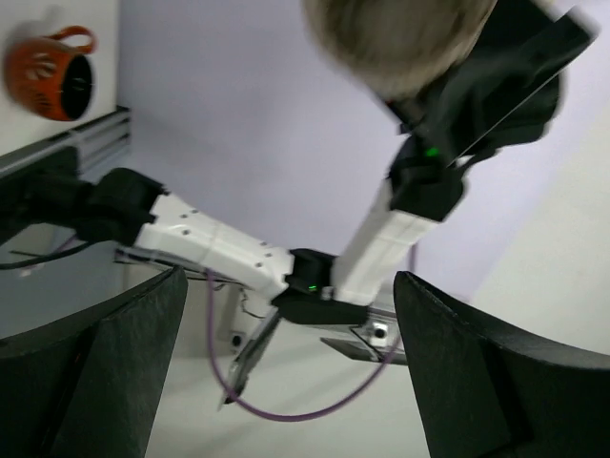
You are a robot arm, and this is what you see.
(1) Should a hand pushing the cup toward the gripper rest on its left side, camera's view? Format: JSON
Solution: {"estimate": "no"}
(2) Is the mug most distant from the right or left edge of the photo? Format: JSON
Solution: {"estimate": "right"}
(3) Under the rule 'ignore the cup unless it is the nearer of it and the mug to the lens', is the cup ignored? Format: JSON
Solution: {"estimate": "no"}
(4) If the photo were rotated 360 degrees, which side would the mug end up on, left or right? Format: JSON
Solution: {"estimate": "left"}
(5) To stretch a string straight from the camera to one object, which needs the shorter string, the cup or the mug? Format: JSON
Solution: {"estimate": "the cup"}
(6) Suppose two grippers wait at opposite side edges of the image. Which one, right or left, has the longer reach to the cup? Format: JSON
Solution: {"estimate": "left"}
